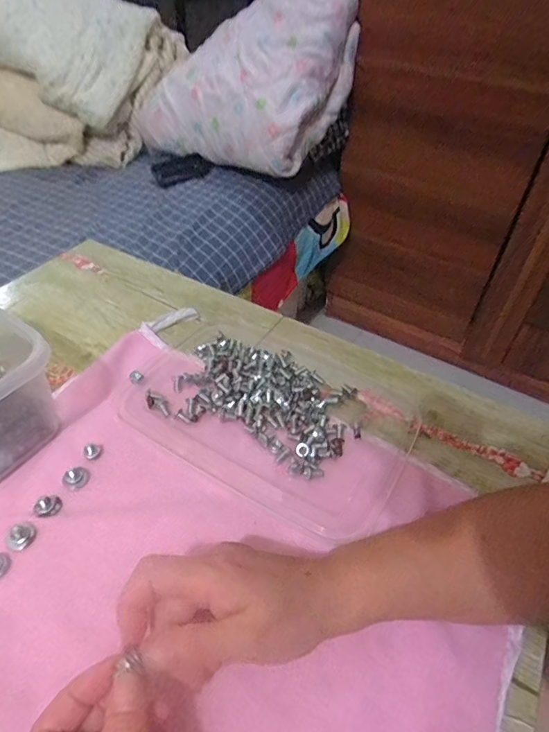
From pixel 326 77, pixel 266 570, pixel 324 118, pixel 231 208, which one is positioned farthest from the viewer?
pixel 231 208

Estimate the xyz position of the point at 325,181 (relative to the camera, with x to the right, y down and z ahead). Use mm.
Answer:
(130, -469, 1166)

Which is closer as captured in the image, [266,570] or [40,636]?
[266,570]

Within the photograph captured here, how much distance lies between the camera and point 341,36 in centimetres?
70.1

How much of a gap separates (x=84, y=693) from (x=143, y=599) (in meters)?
0.045

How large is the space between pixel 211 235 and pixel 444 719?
79.1cm

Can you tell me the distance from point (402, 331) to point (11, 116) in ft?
4.601

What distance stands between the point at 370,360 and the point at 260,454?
0.161 meters

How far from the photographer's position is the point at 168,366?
1.403ft

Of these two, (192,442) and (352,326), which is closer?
(192,442)

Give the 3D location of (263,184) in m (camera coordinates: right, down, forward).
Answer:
(-0.023, -0.393, 0.991)

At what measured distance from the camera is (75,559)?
0.302 meters

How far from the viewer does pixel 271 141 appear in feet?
2.684

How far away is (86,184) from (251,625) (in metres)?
0.995

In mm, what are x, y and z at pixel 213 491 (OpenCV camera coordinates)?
(-45, 93, 339)

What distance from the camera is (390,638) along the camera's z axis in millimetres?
277

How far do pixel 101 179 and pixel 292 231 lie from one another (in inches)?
17.26

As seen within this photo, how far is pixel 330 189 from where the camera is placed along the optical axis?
1.218 m

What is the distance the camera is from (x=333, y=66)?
29.20 inches

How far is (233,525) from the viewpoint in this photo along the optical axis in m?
0.321

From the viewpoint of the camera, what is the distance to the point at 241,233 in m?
0.912

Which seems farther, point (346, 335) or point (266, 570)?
point (346, 335)

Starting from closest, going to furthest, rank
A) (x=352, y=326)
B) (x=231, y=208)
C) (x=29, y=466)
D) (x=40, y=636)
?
(x=40, y=636), (x=29, y=466), (x=231, y=208), (x=352, y=326)
